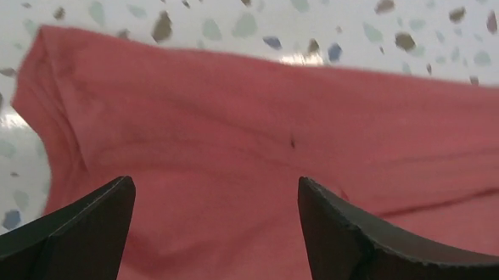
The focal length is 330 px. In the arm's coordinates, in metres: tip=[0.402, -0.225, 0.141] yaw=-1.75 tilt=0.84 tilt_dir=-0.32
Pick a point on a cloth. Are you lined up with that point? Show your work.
Cloth: at (215, 134)
Where the gripper would land if it went straight down: (197, 157)
Gap right in the picture ~ 0.015 m
Gap up in the picture ~ 0.019 m
Picture right, in the arm's axes = (cos(yaw), sin(yaw)) = (cos(-1.75), sin(-1.75)) = (-0.178, -0.984)
Picture up, in the arm's axes = (-sin(yaw), cos(yaw)) = (0.984, -0.178)
Move = gap right * picture right + gap up * picture up = 0.015 * (-0.178, -0.984) + 0.019 * (0.984, -0.178) = (0.016, -0.018) m
New position = tip + move = (0.402, -0.225) + (0.016, -0.018) = (0.418, -0.243) m
Distance to move = sqrt(0.016**2 + (-0.018)**2) = 0.024 m
Lined up (within 0.02 m)? 0.024 >= 0.02, so no
